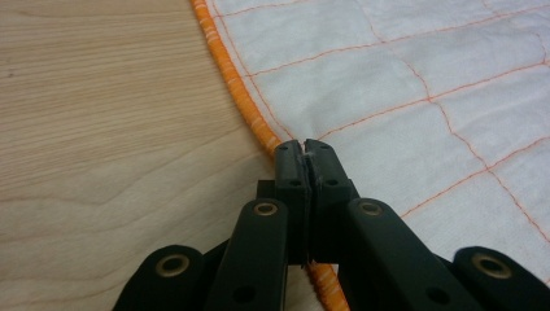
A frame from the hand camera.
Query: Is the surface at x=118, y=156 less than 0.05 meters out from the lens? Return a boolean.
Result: false
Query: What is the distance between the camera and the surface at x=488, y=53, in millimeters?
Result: approx. 169 millimeters
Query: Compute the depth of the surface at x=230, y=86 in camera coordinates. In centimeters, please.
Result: approx. 13.1 centimeters
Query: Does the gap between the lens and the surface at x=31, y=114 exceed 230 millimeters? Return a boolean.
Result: false
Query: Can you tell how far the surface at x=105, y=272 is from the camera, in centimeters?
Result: approx. 9.0 centimeters
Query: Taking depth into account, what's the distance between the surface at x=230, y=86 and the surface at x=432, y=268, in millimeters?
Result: approx. 107 millimeters
